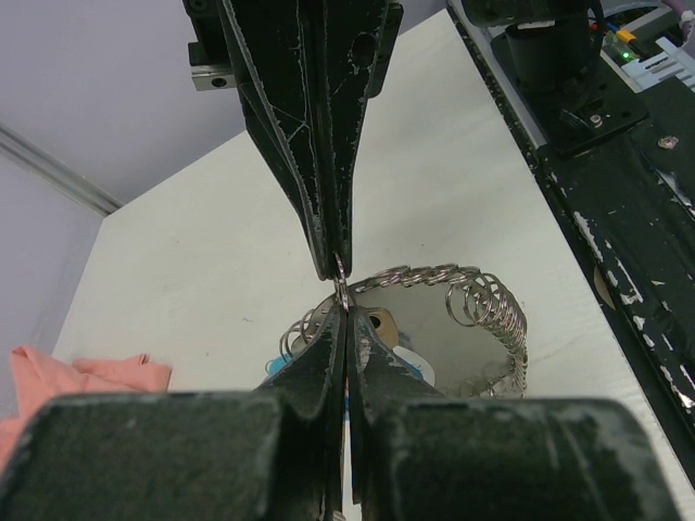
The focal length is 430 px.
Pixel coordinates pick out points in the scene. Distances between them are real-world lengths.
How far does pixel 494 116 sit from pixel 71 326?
66.0 cm

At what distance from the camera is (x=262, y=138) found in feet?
0.559

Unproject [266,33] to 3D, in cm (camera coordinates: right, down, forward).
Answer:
(-2.4, -6.1, 11.3)

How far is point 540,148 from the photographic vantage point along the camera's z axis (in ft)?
1.180

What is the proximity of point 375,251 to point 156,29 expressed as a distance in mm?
491

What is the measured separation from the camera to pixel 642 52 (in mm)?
358

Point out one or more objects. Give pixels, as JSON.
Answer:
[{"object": "keyring", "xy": [489, 308]}]

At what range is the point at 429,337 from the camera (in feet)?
0.629

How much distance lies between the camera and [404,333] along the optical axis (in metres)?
0.185

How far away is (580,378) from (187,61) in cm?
67.1

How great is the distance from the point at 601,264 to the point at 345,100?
0.780 ft

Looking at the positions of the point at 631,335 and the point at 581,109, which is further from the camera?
the point at 581,109

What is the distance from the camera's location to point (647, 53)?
354 millimetres

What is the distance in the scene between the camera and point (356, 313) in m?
0.137

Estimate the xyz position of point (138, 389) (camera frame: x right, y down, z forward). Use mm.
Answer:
(-229, 138, 447)

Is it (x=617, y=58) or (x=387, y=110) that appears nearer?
(x=617, y=58)

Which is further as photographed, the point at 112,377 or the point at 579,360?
the point at 112,377

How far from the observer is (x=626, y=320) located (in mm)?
263
